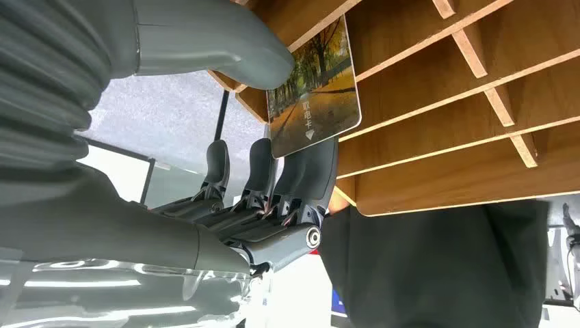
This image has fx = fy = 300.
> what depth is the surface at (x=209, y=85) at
1669 mm
